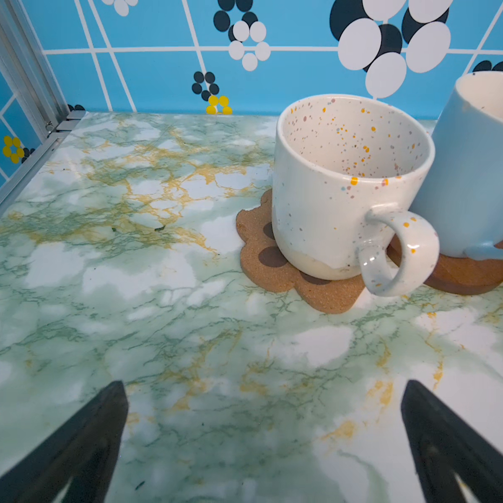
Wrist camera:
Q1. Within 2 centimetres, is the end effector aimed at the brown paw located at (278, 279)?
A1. Nope

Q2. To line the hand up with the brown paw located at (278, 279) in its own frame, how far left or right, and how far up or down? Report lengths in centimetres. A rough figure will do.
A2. 1 centimetre right, 4 centimetres down

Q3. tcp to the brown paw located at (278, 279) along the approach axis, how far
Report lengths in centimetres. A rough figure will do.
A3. Roughly 11 centimetres

